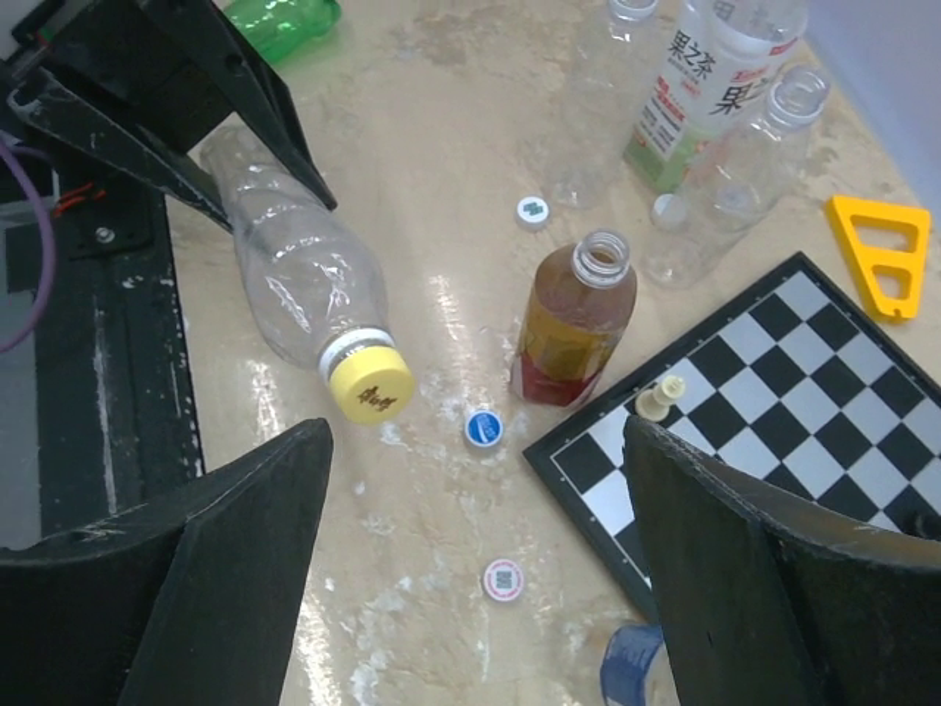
How far ahead of the fingertips is the bottle seen at (x=312, y=278), measured along the gripper's pointing direction? Tell me briefly. Looks like 8.8 centimetres.
How far ahead of the fingertips is the yellow cap seen at (x=374, y=383), measured along the gripper's pointing direction? Tell me briefly. Looks like 4.5 centimetres.
How far ahead of the fingertips is the chessboard seen at (x=802, y=396), measured along the gripper's pointing direction? Tell me briefly. Looks like 19.2 centimetres.
How far ahead of the fingertips is the white cap seen at (x=502, y=580), measured along the gripper's pointing direction? Tell me briefly. Looks like 6.0 centimetres.
